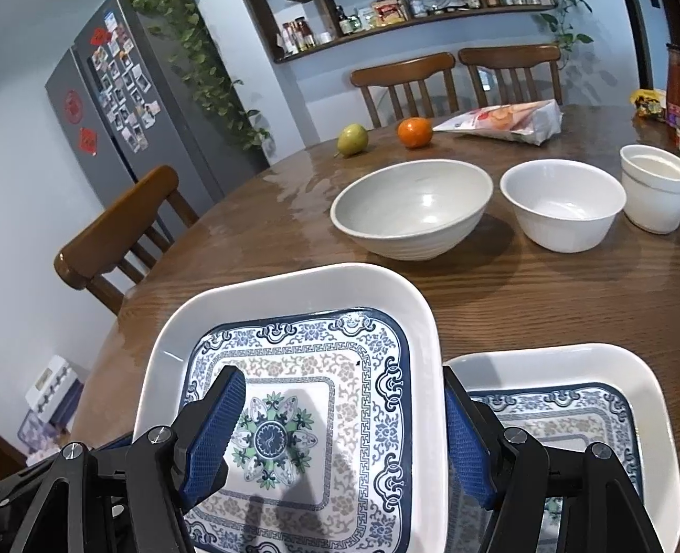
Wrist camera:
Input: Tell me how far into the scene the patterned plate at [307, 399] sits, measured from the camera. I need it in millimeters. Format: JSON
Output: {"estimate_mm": 129}
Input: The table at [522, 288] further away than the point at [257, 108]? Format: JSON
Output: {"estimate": false}
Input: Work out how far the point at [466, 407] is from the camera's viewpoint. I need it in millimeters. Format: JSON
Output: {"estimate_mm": 86}
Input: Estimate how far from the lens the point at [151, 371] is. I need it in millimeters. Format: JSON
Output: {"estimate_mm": 144}
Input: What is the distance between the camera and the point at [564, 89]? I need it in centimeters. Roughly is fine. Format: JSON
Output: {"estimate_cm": 103}
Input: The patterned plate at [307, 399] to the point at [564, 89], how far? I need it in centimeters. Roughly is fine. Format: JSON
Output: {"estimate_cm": 165}
